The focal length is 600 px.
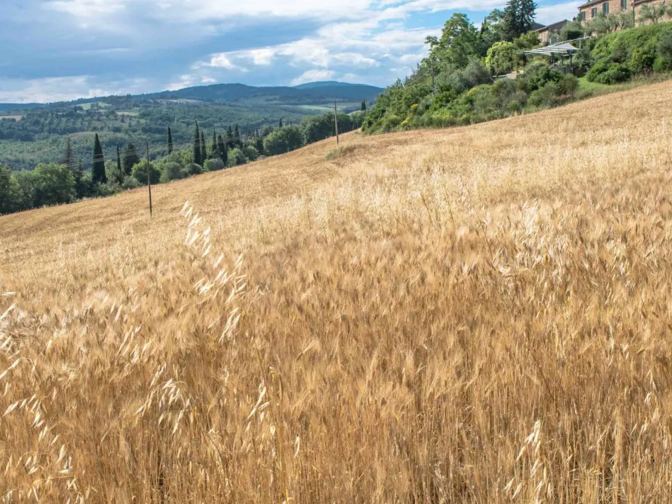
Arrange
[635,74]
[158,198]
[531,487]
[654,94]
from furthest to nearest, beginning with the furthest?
[635,74] → [158,198] → [654,94] → [531,487]

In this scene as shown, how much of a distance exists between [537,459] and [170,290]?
10.7ft

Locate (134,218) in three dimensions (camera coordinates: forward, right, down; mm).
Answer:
(41795, -14286, -2357)

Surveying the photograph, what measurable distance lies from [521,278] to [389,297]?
0.80 m

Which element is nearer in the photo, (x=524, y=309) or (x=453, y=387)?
(x=453, y=387)

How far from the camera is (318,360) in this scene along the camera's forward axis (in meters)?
2.58

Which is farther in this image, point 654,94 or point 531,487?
point 654,94

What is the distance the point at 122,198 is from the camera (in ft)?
199

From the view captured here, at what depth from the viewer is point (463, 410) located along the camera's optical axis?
7.08ft

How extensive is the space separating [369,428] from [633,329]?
1.34 metres

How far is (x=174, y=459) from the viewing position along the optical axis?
198cm

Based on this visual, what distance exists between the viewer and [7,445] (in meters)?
2.06

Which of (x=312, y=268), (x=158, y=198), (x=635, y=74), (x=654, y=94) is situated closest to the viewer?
(x=312, y=268)

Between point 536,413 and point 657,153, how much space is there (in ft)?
38.8

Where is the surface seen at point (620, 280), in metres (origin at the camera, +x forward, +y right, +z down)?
(3.33, 1.54, 0.15)

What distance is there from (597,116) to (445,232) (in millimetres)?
36957

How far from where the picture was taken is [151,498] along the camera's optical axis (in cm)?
182

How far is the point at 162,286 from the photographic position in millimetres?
4714

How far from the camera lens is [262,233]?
968 centimetres

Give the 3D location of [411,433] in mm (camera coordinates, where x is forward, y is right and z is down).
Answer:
(2007, 247, 599)

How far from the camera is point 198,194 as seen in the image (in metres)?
47.3

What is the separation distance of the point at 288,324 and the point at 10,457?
5.08 feet

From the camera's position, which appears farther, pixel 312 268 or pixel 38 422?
pixel 312 268
